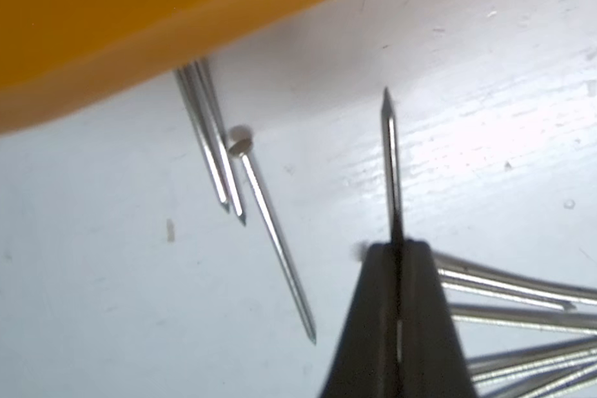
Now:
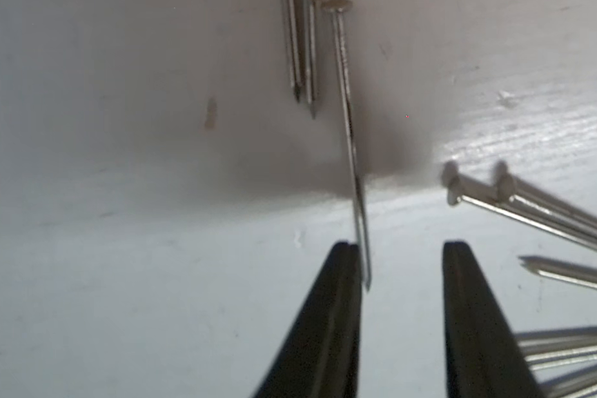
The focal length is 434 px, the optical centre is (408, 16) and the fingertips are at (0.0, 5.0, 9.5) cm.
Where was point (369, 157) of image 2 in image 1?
[293, 246]
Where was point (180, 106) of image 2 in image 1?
[146, 230]
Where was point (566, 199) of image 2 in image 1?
[461, 257]
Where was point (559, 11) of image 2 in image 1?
[421, 120]
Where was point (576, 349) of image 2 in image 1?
[495, 372]
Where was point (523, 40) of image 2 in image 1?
[396, 145]
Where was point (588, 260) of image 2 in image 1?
[493, 302]
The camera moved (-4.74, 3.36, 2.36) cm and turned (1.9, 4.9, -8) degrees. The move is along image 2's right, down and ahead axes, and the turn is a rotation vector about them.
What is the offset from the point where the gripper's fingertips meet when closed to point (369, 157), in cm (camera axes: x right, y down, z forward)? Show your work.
Same point in image 1: (293, 246)
Lens distortion: small
With the camera's turn undone = (293, 246) rotated by (-1.9, -4.9, 8) degrees = (216, 250)
Shift in x = 216 − 369 = -153 px
Pixels from centre = 216 − 408 = -192 px
Depth = (focal length × move right − pixels from centre × move ahead) / shift = (434 × (-4.74) − (-192) × 2.36) / (-153) = (-2057.16 − (-453.12)) / (-153) = -1604.04 / (-153) = 10.5 cm
Right of the camera ≈ -1.0 cm
Down from the camera ≈ 3.2 cm
Offset = (right, down, depth) − fingertips = (-1.0, 3.2, 10.5) − (0.0, 5.0, 9.5) = (-1.0, -1.8, 1.0) cm
Between the fingers? no
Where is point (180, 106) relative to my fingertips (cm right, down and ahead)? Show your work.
Same point in image 1: (146, 230)
Lens distortion: small
With the camera's turn undone = (146, 230) rotated by (-1.9, -4.9, 8) degrees = (56, 218)
Shift in x = 56 − 180 = -124 px
Pixels from centre = 56 − 408 = -352 px
Depth = (focal length × move right − pixels from centre × move ahead) / shift = (434 × (-4.74) − (-352) × 2.36) / (-124) = (-2057.16 − (-830.72)) / (-124) = -1226.44 / (-124) = 9.9 cm
Right of the camera ≈ -5.2 cm
Down from the camera ≈ 1.9 cm
Offset = (right, down, depth) − fingertips = (-5.2, 1.9, 9.9) − (0.0, 5.0, 9.5) = (-5.2, -3.1, 0.4) cm
Between the fingers? no
